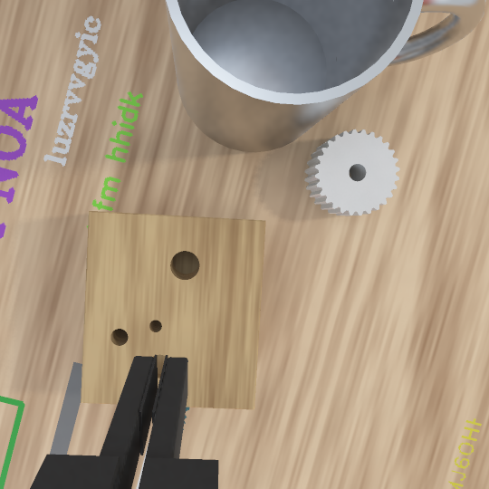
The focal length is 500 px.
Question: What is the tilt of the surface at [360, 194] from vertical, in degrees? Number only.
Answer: 90

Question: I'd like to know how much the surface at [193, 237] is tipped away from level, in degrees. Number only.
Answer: 0

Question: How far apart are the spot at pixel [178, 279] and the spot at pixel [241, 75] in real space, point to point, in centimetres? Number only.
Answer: 10.1

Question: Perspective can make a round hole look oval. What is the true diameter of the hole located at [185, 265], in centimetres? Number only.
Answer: 1.2

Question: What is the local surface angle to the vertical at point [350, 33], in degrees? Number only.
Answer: 0

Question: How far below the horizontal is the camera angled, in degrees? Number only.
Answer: 84

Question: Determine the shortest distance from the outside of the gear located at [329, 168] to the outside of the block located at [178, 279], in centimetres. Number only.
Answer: 2.8

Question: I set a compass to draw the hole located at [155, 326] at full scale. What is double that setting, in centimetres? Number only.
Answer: 0.5

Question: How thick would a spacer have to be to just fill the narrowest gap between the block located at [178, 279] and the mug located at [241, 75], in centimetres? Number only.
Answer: 3.3

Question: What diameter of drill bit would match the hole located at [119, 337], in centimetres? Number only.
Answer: 0.7

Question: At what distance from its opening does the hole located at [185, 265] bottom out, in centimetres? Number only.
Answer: 2.3

